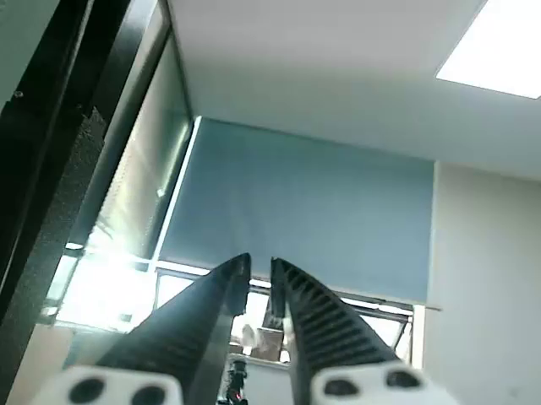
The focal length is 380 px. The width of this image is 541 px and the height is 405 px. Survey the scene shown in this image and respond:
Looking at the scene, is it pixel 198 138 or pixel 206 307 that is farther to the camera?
pixel 198 138

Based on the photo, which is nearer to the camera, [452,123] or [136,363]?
[136,363]

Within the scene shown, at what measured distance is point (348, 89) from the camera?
2.635 meters

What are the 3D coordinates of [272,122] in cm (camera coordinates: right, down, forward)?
(5.8, -61.7, 313.1)

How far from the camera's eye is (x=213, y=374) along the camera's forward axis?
9.4 centimetres

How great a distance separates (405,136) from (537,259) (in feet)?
4.689

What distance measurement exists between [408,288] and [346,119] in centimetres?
136.4

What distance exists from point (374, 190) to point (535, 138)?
1164 millimetres

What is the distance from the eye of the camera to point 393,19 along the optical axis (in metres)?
2.105

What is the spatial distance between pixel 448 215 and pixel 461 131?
0.702m

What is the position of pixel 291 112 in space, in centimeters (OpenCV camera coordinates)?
(19.9, -66.5, 297.6)

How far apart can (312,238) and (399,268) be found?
69.5 cm

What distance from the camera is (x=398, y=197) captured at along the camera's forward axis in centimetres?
312.2

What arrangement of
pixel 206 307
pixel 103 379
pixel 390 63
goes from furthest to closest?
pixel 390 63 → pixel 206 307 → pixel 103 379

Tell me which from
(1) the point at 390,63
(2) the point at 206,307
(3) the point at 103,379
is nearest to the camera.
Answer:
(3) the point at 103,379

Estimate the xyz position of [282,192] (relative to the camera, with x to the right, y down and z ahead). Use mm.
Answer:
(139, -43, 3102)

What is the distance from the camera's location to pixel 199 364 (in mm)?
81

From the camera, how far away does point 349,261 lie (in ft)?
9.649

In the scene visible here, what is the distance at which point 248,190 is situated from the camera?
3.101m

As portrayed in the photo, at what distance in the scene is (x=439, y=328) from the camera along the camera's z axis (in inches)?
110.36

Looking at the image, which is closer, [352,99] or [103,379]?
[103,379]

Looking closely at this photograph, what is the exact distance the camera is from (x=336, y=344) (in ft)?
0.293

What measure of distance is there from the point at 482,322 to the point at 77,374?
10.888 ft
